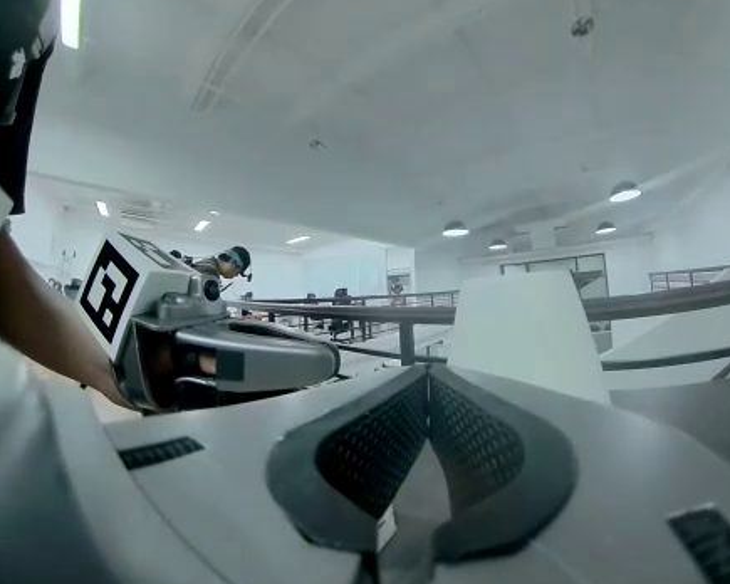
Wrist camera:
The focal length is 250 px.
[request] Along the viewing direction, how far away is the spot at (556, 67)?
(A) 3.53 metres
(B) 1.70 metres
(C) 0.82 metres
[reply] B
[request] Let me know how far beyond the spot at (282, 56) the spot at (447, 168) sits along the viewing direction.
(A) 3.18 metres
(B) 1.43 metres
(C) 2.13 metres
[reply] C
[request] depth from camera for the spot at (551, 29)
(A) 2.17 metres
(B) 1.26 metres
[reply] B
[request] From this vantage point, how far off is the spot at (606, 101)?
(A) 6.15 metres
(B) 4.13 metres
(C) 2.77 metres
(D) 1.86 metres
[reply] D
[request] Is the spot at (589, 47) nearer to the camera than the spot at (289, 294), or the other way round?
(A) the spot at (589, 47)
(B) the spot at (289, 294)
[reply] A
